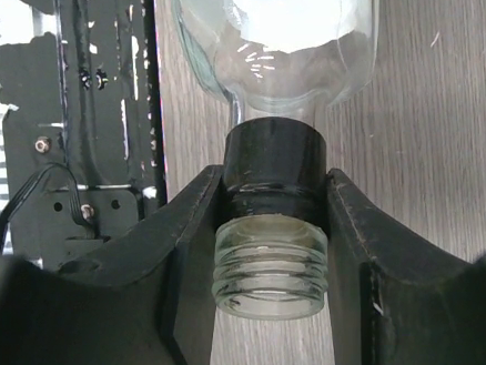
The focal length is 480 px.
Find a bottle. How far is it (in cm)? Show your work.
Location: (274, 2)
Edge pixels: (200, 83), (365, 83)
Size in the image = 365 - 200 = 165 px
Actual size ~ 5.7 cm
Distance from the camera = focal length * actual size / size in the image = 480 * 5.7 / 165 = 16.6 cm
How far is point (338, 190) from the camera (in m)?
0.12
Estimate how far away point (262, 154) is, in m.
0.13
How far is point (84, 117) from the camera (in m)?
0.32
